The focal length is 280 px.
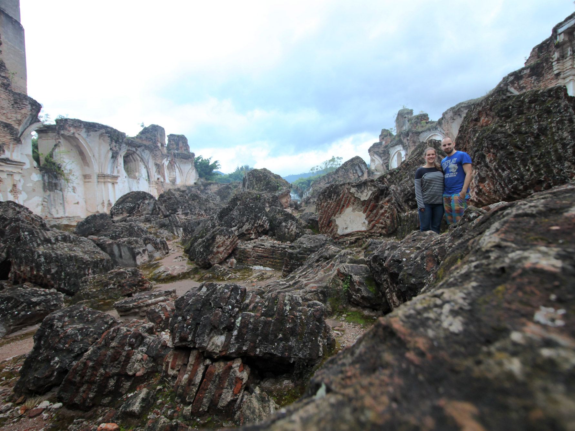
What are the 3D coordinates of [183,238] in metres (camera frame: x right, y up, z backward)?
(-3.66, -0.81, -9.93)

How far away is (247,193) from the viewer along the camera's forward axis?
27.4 ft

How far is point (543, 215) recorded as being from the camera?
999 millimetres

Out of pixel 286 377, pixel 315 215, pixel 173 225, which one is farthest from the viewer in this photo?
pixel 173 225

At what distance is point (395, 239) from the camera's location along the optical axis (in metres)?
5.05

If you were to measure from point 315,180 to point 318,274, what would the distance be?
24.0 m

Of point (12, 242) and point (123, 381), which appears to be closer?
point (123, 381)

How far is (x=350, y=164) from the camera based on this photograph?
2154 centimetres

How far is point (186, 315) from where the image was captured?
2.09 metres

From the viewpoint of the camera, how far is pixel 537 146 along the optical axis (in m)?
2.94

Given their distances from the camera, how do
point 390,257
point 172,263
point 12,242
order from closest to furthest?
point 390,257 → point 12,242 → point 172,263

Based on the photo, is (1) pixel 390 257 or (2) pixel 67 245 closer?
(1) pixel 390 257

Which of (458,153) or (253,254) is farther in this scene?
(253,254)

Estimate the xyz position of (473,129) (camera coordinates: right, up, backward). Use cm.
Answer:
(288, 133, -419)

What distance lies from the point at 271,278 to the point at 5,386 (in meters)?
3.41

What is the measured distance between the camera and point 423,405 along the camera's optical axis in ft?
1.95

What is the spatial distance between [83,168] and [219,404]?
18.1 m

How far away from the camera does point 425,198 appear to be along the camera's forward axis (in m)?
3.76

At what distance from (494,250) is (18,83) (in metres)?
18.0

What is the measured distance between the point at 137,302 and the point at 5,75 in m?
13.2

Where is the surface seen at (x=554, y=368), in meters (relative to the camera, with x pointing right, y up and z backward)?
(0.54, -0.31, -0.54)

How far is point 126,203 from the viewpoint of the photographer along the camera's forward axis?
12274 mm

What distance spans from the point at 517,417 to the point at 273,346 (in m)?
1.56
